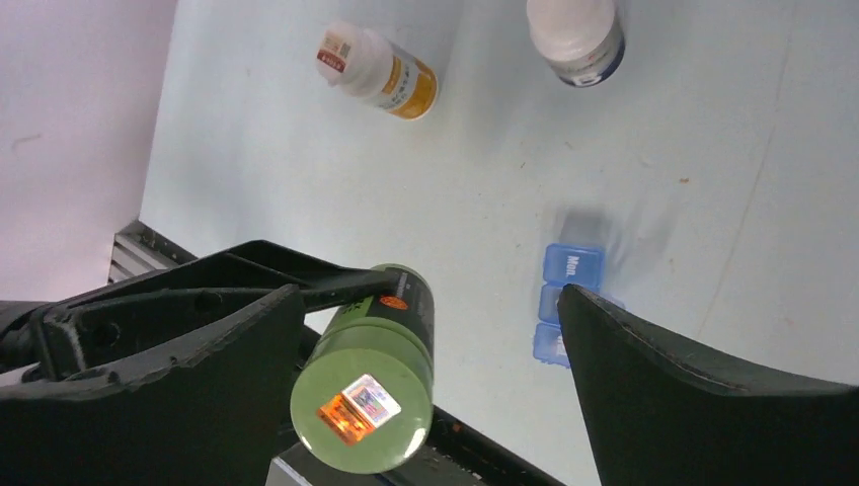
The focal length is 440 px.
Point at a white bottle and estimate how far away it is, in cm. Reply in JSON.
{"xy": [380, 75], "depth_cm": 31.0}
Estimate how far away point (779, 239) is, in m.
0.263
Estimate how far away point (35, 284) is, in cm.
58.6
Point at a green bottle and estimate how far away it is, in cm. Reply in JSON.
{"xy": [362, 392], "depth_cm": 14.6}
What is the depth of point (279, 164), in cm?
47.3
